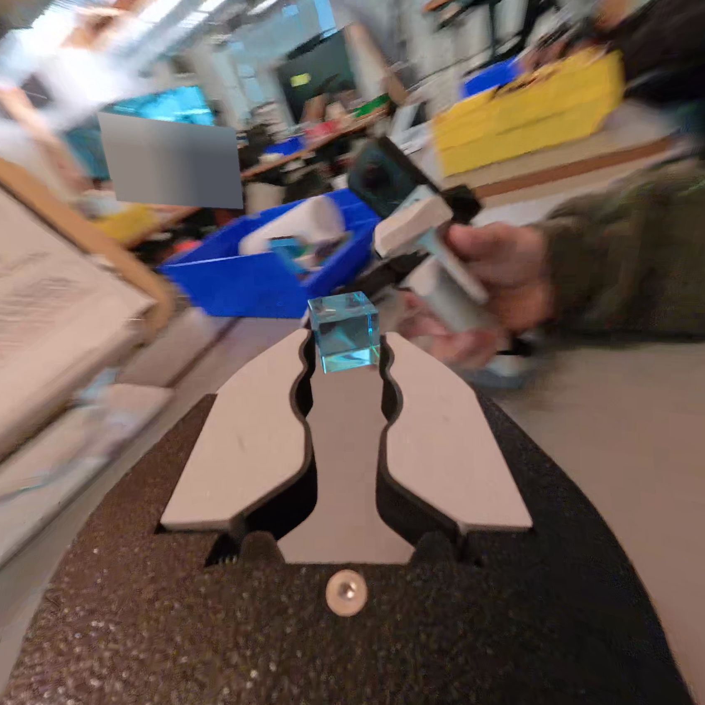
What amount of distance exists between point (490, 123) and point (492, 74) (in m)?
0.880

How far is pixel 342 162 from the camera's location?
3.877 meters

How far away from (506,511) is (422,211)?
0.131 metres

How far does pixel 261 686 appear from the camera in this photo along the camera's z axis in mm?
39

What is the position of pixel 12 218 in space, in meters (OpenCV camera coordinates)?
(-0.327, -0.128, 0.322)

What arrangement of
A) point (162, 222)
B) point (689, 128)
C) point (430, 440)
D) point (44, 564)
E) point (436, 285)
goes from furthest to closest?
point (162, 222) > point (689, 128) > point (44, 564) > point (436, 285) > point (430, 440)

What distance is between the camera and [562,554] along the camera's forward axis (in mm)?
57

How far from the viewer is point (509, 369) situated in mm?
243

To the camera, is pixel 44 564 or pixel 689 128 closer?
pixel 44 564

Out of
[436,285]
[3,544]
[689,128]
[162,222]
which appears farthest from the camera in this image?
[162,222]

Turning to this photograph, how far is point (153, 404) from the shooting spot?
1.313 ft

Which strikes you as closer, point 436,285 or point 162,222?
point 436,285

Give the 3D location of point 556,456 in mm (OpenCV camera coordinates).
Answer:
(122, 63, 200)

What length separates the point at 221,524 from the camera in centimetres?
6.0

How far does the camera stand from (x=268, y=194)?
331.5 centimetres

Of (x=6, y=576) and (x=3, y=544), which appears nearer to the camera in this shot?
(x=6, y=576)

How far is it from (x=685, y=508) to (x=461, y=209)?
187 millimetres

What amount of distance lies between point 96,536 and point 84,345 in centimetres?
32.3

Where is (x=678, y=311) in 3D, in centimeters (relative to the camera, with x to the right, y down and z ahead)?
(22.1, -2.8, 23.0)

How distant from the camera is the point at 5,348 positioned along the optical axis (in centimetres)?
27.3

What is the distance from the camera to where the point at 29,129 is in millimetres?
4998
